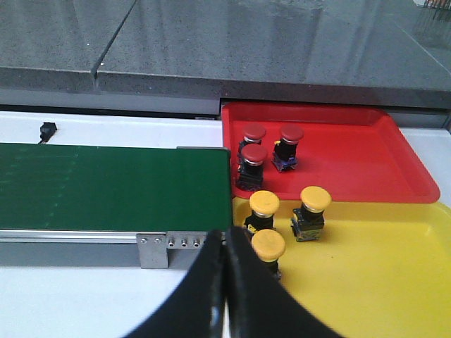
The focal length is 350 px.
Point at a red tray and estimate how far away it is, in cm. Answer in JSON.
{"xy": [354, 154], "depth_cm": 62.1}
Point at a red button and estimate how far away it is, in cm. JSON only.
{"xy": [254, 153], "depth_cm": 49.5}
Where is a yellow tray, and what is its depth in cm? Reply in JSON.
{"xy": [375, 277], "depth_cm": 43.9}
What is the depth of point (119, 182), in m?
0.445
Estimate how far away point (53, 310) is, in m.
0.389
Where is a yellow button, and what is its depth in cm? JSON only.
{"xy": [268, 243], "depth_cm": 38.1}
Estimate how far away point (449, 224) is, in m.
0.482
